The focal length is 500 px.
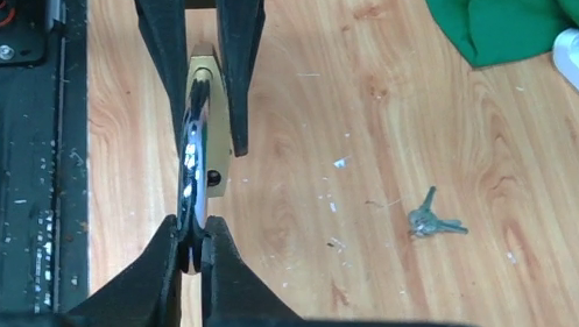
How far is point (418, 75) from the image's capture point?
50.2cm

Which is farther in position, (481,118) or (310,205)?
(481,118)

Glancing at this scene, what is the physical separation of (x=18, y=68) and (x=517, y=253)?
47.9 centimetres

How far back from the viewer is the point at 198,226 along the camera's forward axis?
129 millimetres

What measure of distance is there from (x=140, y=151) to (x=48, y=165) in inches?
3.29

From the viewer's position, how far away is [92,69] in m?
0.46

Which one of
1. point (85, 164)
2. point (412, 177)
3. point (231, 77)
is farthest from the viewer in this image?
point (412, 177)

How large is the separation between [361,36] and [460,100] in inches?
4.40

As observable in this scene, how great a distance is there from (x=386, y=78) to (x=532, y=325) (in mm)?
243

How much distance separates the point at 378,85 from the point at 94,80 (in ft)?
0.89

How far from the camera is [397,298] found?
0.42m

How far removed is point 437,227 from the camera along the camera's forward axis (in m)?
0.44

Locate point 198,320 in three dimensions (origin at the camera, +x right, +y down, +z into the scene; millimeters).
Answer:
(-14, 23, 73)

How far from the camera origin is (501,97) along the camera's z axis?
0.50m

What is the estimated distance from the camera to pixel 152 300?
82 millimetres

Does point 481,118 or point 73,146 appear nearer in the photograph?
point 73,146

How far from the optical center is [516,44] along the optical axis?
0.51m

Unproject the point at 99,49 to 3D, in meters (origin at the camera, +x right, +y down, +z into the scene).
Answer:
(-0.187, -0.113, 0.473)

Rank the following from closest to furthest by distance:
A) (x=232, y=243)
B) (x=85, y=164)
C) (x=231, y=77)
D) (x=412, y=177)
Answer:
(x=232, y=243)
(x=231, y=77)
(x=85, y=164)
(x=412, y=177)

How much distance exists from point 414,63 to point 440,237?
6.74 inches

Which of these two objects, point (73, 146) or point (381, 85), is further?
point (381, 85)

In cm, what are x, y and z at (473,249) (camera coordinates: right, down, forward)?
(15.1, 7.2, 44.4)

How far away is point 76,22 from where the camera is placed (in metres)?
0.48
